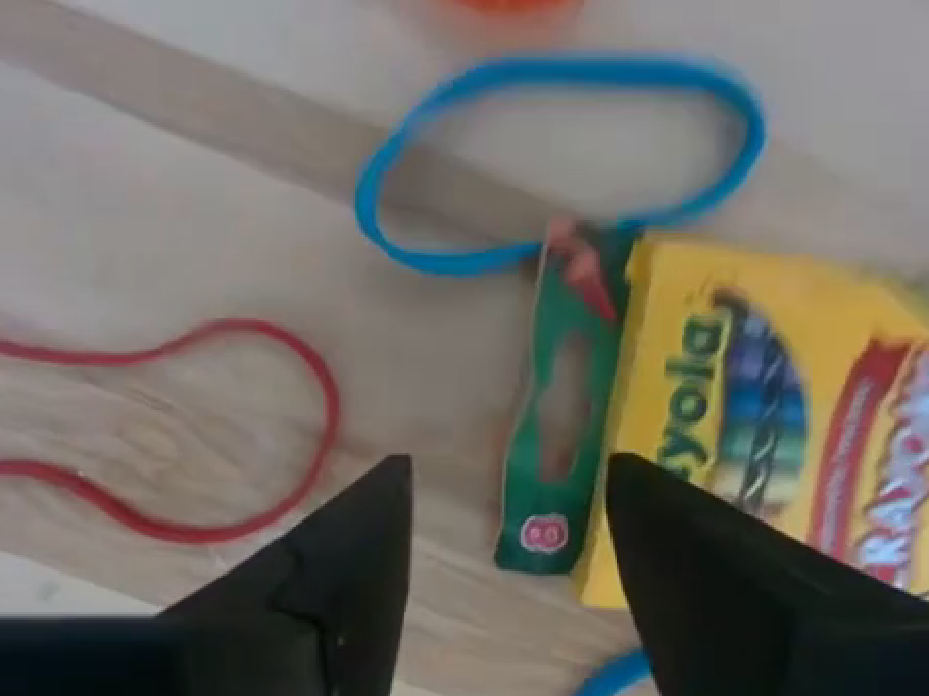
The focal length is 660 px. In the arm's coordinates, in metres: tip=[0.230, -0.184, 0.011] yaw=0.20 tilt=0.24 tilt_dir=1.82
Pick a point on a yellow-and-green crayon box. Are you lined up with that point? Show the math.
Yellow-and-green crayon box: pixel (823, 441)
Where the gripper would land: (509, 446)
Error right in the picture ≈ 0.060 m
Error up in the picture ≈ 0.002 m
Picture right, in the arm's axes = (cos(yaw), sin(yaw)) = (cos(0.20), sin(0.20)) = (0.980, 0.199)
Picture up, in the arm's axes = (-sin(yaw), cos(yaw)) = (-0.199, 0.980)
Move = error right * picture right + error up * picture up = 0.060 * (0.980, 0.199) + 0.002 * (-0.199, 0.980) = (0.058, 0.014) m
Goal = tip + move = (0.230, -0.184) + (0.058, 0.014) = (0.288, -0.170) m
Distance to move = sqrt(0.058^2 + 0.014^2) = 0.060 m
Lined up (within 0.02 m)? 0.060 >= 0.02, so no
